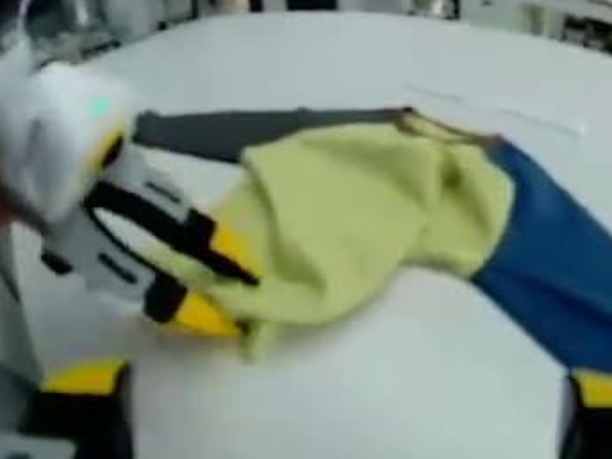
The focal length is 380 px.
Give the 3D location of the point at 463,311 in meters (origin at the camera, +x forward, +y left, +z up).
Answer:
(0.223, -0.100, -0.055)

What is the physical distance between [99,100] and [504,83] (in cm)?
59.0

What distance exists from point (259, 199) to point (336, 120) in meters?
0.183

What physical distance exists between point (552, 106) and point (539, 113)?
44mm

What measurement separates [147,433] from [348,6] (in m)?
3.002

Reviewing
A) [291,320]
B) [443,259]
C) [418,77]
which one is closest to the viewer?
[291,320]

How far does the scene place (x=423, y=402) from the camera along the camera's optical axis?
7.18 inches

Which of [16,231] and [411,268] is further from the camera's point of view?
[16,231]

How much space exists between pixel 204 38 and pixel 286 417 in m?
1.307

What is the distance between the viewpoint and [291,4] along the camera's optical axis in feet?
8.478

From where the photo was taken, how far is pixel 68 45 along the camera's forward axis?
4.134 meters

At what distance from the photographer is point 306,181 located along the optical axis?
13.79 inches

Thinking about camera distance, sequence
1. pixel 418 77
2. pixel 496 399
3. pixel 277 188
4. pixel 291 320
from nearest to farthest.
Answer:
1. pixel 496 399
2. pixel 291 320
3. pixel 277 188
4. pixel 418 77

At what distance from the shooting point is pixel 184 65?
860 millimetres

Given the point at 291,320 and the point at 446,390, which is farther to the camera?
the point at 291,320

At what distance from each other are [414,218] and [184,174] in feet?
0.862

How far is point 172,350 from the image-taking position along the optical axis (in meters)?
0.232

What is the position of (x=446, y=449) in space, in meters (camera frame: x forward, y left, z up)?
(0.159, -0.068, -0.114)

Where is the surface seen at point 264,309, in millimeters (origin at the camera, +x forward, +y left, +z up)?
(231, 26, -50)

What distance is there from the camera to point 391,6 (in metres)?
2.672

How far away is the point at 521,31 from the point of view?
188.1cm

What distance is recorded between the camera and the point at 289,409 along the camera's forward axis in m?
0.192

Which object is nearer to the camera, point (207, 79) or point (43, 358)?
point (43, 358)
